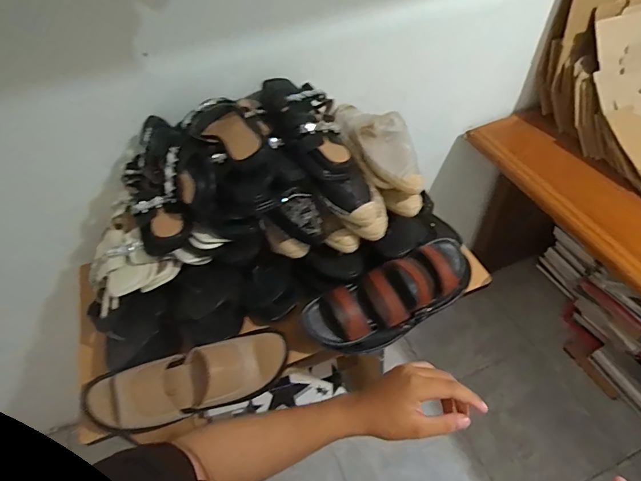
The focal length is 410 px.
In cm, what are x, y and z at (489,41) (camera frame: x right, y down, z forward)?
(42.2, -49.6, 103.1)

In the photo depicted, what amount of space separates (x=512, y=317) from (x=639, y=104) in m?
0.953

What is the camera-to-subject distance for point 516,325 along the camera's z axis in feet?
5.414

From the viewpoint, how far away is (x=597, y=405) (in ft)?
4.504

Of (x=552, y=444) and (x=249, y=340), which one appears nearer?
(x=249, y=340)

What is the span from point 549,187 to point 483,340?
29.07 inches

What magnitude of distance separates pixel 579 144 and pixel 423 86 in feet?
1.351

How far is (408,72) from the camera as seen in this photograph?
1044 mm

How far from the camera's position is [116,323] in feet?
2.367

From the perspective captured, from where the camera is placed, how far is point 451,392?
1.338ft

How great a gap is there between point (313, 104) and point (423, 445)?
1.050 m

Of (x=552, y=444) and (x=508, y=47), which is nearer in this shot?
(x=508, y=47)

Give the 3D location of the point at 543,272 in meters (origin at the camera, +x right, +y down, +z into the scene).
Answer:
(0.874, 0.127, 1.625)

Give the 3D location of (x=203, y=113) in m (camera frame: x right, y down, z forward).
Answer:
(-0.188, -0.204, 0.665)

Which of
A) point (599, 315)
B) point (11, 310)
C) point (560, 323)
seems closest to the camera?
point (11, 310)

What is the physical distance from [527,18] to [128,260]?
40.89 inches

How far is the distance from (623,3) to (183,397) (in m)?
1.241

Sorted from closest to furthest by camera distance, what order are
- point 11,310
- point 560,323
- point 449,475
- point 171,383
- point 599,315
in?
point 171,383 → point 11,310 → point 449,475 → point 599,315 → point 560,323

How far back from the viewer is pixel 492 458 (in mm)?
1256

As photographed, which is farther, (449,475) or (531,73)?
(449,475)

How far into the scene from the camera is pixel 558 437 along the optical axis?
1241 mm

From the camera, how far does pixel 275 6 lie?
2.887 ft

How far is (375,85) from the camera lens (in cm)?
102.6
